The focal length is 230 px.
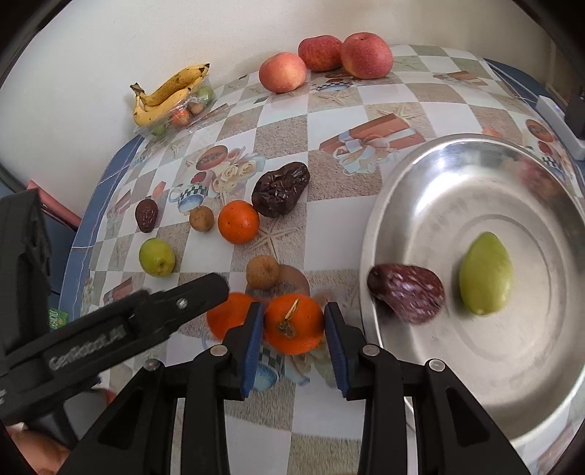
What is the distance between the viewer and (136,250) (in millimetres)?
261

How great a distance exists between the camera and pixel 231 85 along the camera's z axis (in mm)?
378

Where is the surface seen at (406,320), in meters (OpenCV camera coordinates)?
(0.065, 0.039, 0.111)

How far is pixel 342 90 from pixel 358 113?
0.222 feet

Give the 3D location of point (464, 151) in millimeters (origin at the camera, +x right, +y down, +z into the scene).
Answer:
(141, -81, 129)

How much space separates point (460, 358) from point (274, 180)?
0.19m

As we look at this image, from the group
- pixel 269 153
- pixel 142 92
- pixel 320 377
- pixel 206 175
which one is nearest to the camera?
pixel 320 377

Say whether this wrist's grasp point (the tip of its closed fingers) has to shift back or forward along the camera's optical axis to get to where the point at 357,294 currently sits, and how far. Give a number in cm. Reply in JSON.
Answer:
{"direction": "forward", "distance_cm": 2.0}

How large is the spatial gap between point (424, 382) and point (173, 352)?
206 millimetres

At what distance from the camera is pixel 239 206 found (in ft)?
0.58

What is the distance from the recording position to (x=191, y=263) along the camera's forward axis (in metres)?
0.21

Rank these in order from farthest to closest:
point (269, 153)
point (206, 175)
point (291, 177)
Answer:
point (206, 175) → point (269, 153) → point (291, 177)

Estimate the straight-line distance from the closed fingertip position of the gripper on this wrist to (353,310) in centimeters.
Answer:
4.4

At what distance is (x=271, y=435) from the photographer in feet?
0.41

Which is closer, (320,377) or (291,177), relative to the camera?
(320,377)

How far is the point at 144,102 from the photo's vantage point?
349 millimetres

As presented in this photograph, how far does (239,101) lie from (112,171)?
18.63 inches

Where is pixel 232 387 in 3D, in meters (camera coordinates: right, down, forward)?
(-0.020, 0.047, 0.065)

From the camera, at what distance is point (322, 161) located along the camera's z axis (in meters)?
0.20

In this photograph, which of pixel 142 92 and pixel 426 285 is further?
pixel 142 92

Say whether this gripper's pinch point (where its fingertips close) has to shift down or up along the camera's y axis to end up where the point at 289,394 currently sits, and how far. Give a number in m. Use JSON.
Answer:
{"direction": "down", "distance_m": 0.065}

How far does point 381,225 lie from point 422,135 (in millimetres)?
129

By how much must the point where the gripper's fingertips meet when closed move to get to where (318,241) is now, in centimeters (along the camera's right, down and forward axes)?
(2.0, -4.4, 4.5)

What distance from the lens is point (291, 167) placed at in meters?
0.18

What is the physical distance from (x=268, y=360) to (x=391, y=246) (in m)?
0.12

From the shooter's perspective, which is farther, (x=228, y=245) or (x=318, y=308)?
(x=228, y=245)

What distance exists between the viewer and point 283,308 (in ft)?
0.39
